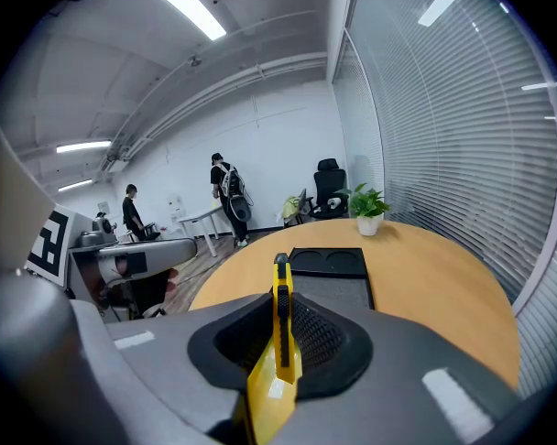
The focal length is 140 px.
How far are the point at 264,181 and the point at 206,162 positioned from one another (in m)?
1.351

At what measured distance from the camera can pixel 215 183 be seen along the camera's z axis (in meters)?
2.068

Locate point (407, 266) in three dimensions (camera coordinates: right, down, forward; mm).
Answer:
(389, 136, 315)

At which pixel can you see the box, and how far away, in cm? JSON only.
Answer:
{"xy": [331, 261], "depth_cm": 32.6}

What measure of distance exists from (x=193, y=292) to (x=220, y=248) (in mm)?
1113

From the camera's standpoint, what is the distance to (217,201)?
2.815 metres

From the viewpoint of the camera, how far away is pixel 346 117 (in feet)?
4.734

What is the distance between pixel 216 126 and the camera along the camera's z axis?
231.4cm

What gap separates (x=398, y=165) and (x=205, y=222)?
3514 millimetres

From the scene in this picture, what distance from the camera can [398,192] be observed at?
0.767m

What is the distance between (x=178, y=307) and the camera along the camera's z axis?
1.223m

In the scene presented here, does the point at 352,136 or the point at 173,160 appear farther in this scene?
the point at 173,160

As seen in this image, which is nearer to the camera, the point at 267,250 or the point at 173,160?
the point at 267,250

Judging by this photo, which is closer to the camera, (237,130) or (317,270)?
(317,270)

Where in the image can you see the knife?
(280,339)

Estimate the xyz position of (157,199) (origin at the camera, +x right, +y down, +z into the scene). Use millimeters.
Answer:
(-3480, -663, 3235)

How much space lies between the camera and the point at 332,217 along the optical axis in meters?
1.824

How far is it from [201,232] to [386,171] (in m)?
3.779

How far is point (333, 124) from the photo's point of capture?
190.6cm
